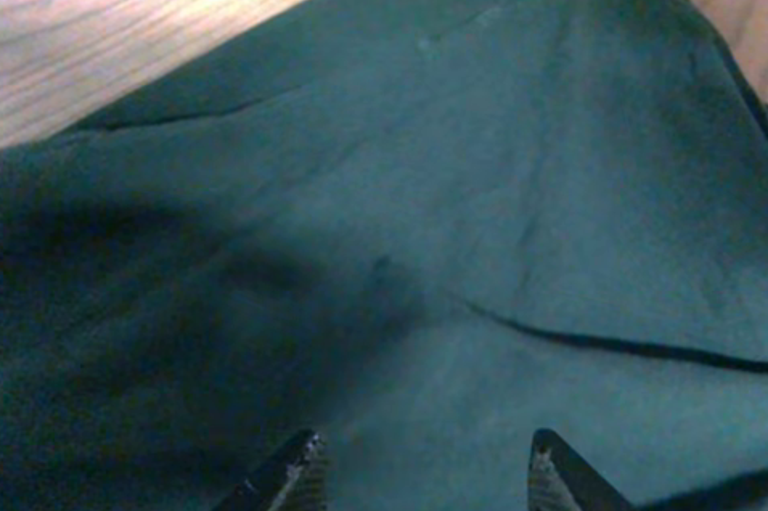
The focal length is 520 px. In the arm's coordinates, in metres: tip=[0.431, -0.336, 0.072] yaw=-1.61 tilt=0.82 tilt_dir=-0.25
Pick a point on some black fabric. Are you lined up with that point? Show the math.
Black fabric: at (437, 230)
Spot straight below the gripper: (362, 456)
Error right in the image ≈ 0.024 m
Error up in the image ≈ 0.079 m
Image right, in the arm's axes = (cos(yaw), sin(yaw)) = (cos(-1.61), sin(-1.61)) = (-0.039, -0.999)
Image up, in the arm's axes = (-sin(yaw), cos(yaw)) = (0.999, -0.039)
Move = error right · image right + error up · image up = 0.024 · (-0.039, -0.999) + 0.079 · (0.999, -0.039) = (0.078, -0.027) m
New position = tip + move = (0.431, -0.336) + (0.078, -0.027) = (0.509, -0.363) m
Distance to move = √(0.078² + (-0.027)²) = 0.083 m
Lined up (within 0.02 m)? 0.083 ≥ 0.02, so no
